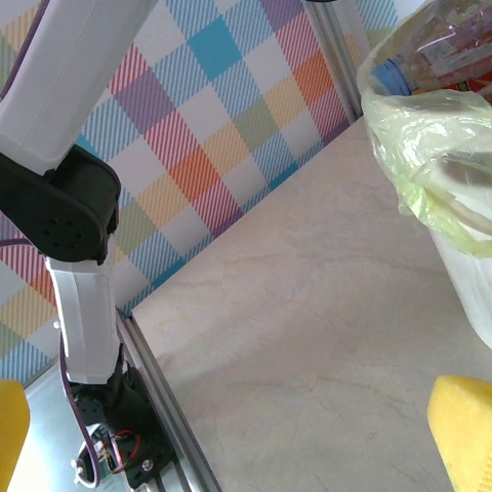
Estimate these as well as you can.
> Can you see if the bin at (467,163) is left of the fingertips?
No
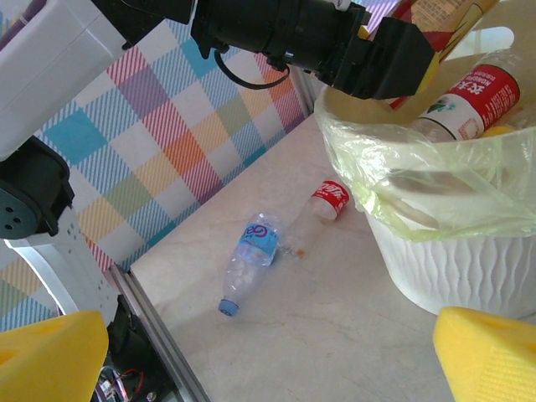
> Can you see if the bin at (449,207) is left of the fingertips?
No
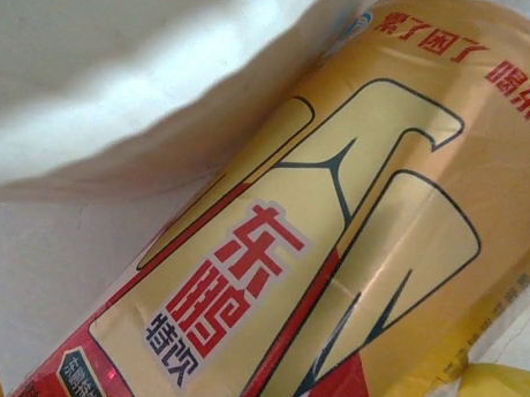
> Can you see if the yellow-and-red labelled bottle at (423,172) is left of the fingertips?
No
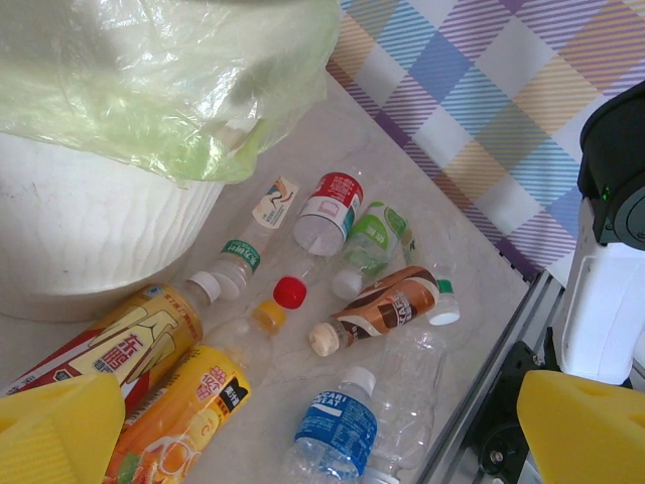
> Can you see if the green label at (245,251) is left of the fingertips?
Yes
